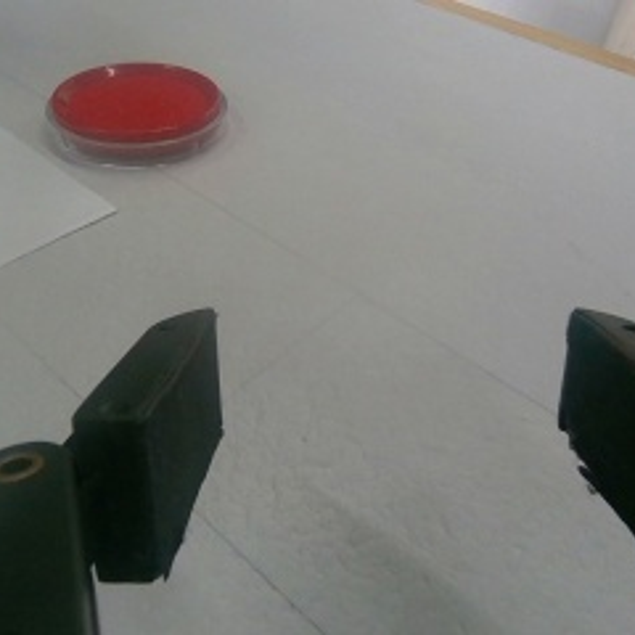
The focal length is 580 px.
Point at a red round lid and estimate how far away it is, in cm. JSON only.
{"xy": [136, 101], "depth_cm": 26.6}
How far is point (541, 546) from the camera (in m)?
0.14
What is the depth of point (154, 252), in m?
0.21
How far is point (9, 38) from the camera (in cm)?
33.4
